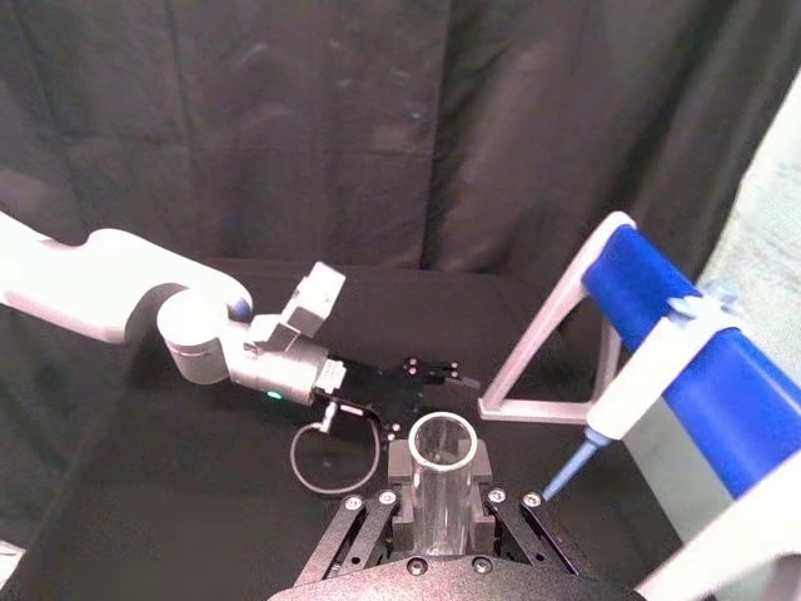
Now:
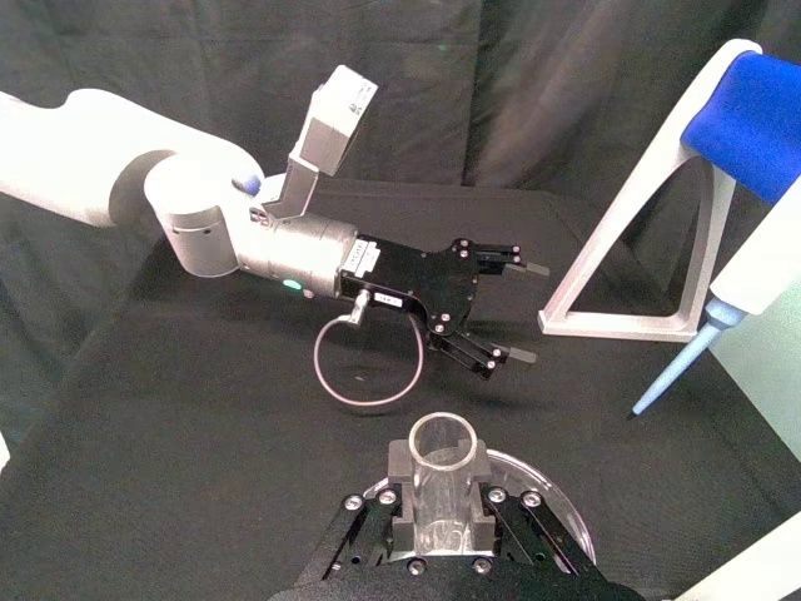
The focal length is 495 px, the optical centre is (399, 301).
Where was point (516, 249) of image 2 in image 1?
[454, 365]
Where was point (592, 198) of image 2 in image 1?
[532, 282]
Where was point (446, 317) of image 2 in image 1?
[396, 427]
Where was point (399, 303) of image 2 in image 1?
[360, 413]
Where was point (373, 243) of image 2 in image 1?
[340, 362]
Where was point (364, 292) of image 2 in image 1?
[332, 404]
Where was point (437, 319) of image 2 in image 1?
[389, 429]
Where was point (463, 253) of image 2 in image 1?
[412, 370]
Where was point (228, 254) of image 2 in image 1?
[221, 367]
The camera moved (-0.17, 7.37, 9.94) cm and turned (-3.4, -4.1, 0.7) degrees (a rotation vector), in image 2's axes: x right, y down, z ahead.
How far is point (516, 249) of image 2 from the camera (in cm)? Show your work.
In image 1: (454, 365)
Lens distortion: small
With the camera's turn undone = (454, 365) rotated by (3.4, 4.1, -0.7) degrees = (490, 335)
Shift in y = 335 - 249 = 86 px
Pixels from centre = 335 - 301 = 34 px
Depth = (focal length × move down - pixels from centre × move ahead) / shift = (495 × 7.37 - 34 × 9.94) / 86 = (3648.15 - 337.96) / 86 = 3310.19 / 86 = 38.5 cm
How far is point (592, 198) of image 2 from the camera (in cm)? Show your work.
In image 1: (532, 282)
Lens distortion: small
With the camera's turn undone = (532, 282) rotated by (3.4, 4.1, -0.7) degrees = (571, 250)
Shift in y = 250 - 198 = 52 px
Pixels from centre = 250 - 301 = -51 px
Depth = (focal length × move down - pixels from centre × move ahead) / shift = (495 × 7.37 - (-51) × 9.94) / 52 = (3648.15 - (-506.94)) / 52 = 4155.09 / 52 = 79.9 cm
